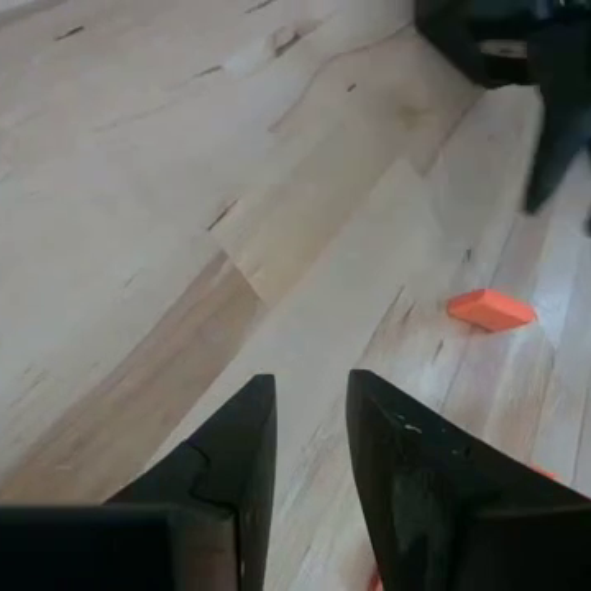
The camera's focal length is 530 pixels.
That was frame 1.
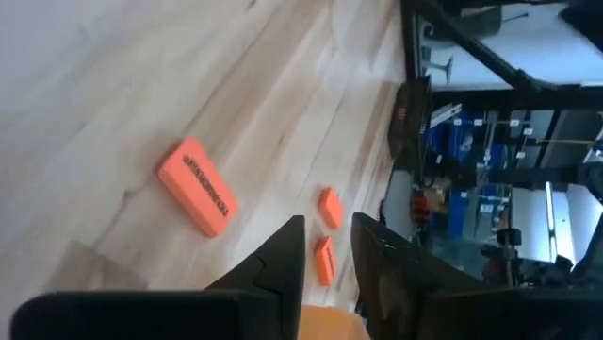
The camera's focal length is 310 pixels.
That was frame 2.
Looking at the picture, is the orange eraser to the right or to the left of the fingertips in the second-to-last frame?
Right
